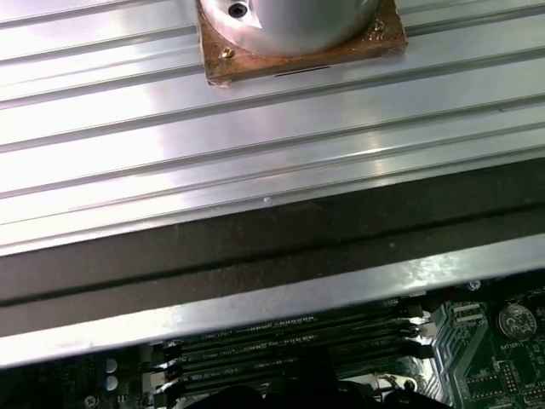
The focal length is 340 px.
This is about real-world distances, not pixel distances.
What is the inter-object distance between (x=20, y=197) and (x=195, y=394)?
0.632 feet

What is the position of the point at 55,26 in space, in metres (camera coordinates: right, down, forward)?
(-0.189, -0.158, 0.290)

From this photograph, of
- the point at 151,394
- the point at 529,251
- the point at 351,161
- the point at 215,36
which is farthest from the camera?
the point at 215,36

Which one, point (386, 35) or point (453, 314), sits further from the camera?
point (386, 35)

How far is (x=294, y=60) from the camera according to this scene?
0.839 ft

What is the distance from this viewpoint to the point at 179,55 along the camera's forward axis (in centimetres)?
27.4

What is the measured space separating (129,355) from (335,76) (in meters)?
0.240

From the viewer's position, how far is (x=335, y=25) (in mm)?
244

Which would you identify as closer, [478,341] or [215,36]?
[478,341]

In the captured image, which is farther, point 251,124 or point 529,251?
point 251,124

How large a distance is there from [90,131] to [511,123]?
0.318m

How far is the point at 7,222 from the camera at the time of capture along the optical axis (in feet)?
0.791

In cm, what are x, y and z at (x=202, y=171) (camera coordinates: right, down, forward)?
(-5.2, -2.7, 24.7)

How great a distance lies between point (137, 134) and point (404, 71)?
8.35 inches

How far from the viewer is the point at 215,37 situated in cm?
26.4

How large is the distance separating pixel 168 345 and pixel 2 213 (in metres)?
0.168

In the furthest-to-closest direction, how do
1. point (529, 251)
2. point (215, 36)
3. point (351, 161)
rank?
point (215, 36)
point (351, 161)
point (529, 251)

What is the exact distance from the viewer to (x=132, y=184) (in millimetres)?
247

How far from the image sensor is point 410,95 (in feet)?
0.840

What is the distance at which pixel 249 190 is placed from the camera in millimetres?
241

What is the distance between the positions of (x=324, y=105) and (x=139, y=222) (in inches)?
6.40

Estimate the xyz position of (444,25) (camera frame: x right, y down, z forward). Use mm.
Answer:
(139, -148, 270)

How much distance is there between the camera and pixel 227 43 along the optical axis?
26.2 centimetres
